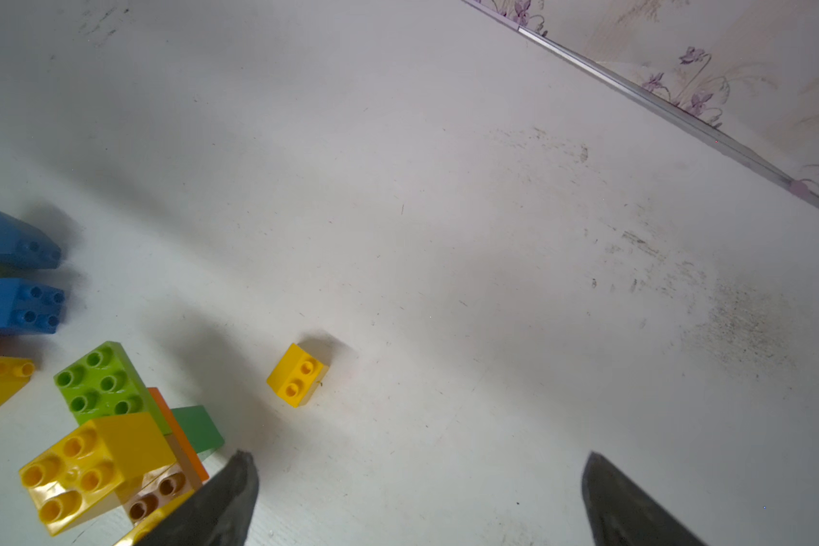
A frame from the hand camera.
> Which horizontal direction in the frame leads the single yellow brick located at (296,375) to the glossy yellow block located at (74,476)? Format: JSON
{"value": "left"}
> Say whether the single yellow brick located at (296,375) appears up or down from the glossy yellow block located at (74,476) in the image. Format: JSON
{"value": "up"}
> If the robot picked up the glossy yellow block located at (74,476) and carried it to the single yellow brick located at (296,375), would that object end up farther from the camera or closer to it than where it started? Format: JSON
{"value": "farther"}
